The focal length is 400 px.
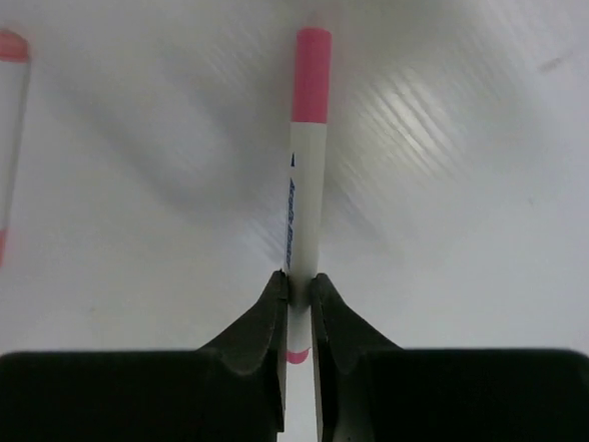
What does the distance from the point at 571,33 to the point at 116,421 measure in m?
0.171

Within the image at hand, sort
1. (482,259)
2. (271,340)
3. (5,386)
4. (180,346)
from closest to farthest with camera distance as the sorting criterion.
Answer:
(5,386) → (271,340) → (482,259) → (180,346)

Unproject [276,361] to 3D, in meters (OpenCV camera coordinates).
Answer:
(-0.004, 0.031, 0.086)

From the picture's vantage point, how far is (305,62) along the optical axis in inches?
5.27

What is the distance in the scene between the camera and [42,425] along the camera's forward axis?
0.031 metres

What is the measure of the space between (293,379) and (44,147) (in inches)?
7.03

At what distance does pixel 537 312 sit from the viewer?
0.655ft

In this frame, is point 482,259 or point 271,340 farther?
point 482,259

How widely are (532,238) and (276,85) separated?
0.438 ft

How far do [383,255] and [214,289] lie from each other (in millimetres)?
87

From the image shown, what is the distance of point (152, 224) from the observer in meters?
0.186

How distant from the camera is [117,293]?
0.688 ft

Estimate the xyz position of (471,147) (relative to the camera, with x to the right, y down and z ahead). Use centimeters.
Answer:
(7.2, -3.0, 15.7)

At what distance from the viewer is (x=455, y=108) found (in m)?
0.150

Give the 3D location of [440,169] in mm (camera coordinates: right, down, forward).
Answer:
(61, -21, 163)

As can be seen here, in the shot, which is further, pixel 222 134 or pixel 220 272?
pixel 220 272

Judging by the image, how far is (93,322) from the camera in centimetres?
22.2

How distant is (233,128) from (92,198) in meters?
0.075

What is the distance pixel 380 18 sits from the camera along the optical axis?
136 millimetres

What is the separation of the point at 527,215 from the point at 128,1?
18.1cm

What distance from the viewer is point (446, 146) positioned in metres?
0.158

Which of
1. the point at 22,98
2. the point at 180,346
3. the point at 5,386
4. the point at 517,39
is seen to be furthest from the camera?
the point at 180,346

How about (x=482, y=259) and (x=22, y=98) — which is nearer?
(x=22, y=98)
